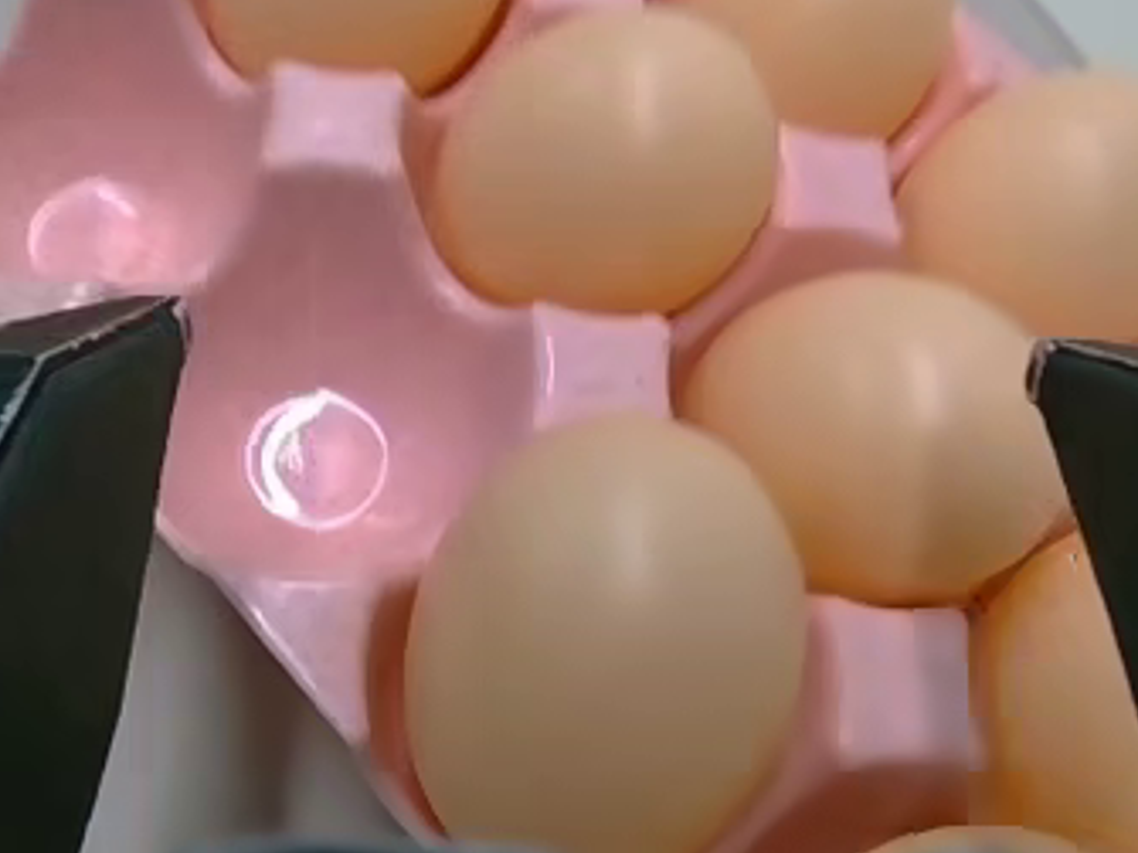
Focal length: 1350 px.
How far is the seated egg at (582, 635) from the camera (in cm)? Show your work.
Real size ≈ 3.7 cm
Edge pixels: (426, 573), (792, 719)
Size in pixels = √((792 - 426)² + (719 - 573)²) = 394 px
Depth = focal length × real size / size in pixels = 1350 × 3.7 / 394 = 12.7 cm
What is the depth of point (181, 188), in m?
0.17
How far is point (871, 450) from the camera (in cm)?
14.0
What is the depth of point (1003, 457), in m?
0.14
